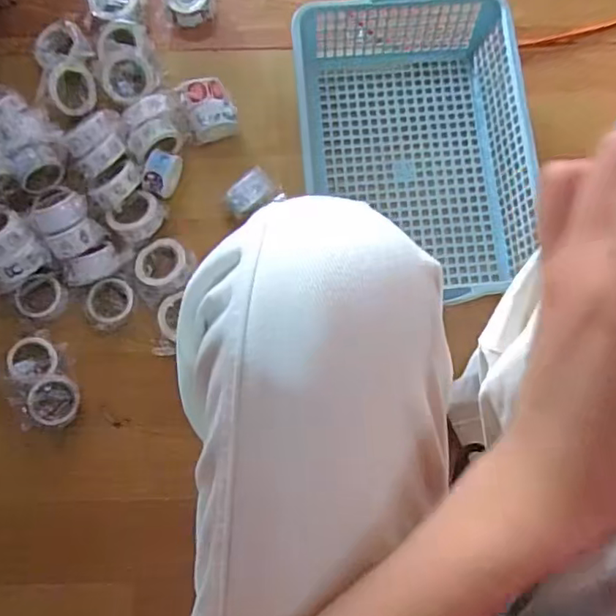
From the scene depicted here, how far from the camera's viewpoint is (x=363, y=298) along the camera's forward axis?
23.0cm

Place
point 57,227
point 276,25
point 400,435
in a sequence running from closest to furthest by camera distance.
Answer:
point 400,435, point 57,227, point 276,25

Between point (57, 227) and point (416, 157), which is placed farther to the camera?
point (416, 157)

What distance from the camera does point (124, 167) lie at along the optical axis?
651mm

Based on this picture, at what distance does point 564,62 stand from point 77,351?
0.690m

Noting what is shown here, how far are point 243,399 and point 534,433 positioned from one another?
4.50 inches

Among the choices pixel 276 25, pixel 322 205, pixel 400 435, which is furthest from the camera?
pixel 276 25

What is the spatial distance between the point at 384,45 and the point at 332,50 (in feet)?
0.216

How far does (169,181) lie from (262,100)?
0.541 feet

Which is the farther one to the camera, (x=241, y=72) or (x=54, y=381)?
(x=241, y=72)

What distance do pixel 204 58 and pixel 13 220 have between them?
313mm

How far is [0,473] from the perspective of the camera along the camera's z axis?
0.826 m

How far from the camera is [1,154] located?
0.596 meters

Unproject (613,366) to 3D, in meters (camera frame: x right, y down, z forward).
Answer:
(0.086, 0.016, 0.161)

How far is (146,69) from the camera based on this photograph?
688mm

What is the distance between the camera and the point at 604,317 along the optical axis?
16.1 cm

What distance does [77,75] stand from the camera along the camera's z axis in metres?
0.687

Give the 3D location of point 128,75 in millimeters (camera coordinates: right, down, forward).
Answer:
(-216, -279, 685)

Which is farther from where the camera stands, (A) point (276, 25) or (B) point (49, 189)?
(A) point (276, 25)

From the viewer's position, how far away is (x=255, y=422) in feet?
0.786

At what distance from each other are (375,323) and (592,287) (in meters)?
0.089

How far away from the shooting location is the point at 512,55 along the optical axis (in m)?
0.647

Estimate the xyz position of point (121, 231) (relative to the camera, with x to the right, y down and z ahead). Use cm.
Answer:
(-21.2, -8.7, 64.6)
